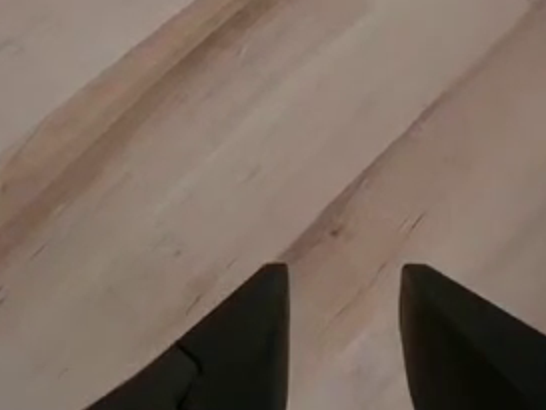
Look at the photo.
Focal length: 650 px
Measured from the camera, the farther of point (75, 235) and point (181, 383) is point (75, 235).
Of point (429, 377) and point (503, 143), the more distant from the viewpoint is point (503, 143).
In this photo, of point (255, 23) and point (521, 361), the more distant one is point (255, 23).
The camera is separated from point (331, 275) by 26 centimetres.
